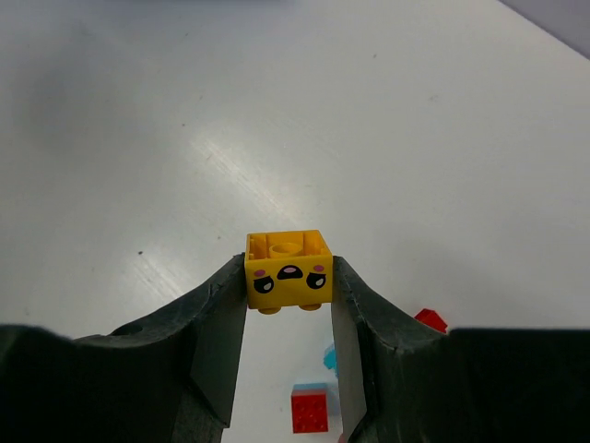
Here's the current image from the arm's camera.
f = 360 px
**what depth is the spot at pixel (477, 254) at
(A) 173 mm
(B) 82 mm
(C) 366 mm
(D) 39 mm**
(C) 366 mm

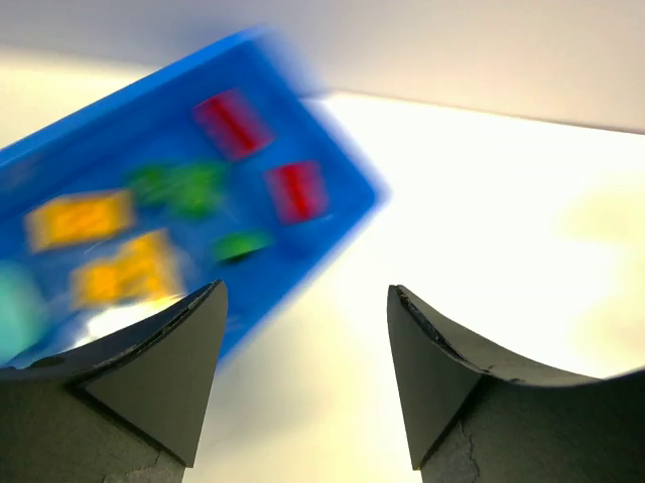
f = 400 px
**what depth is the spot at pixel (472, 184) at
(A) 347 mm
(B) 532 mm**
(B) 532 mm

